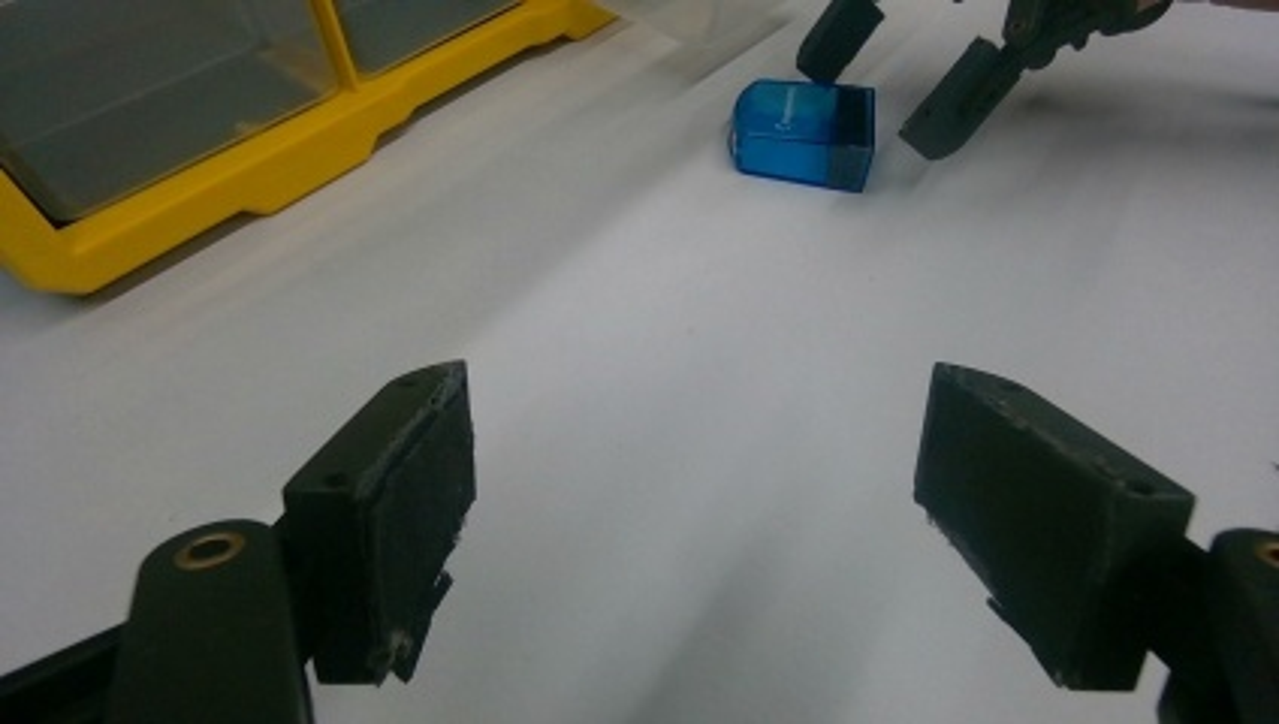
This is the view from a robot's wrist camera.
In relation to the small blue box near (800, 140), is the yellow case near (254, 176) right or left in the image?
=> left
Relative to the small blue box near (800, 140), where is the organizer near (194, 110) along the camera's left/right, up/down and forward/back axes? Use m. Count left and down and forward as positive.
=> [+0.231, -0.003, -0.026]
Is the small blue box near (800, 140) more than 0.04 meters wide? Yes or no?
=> yes
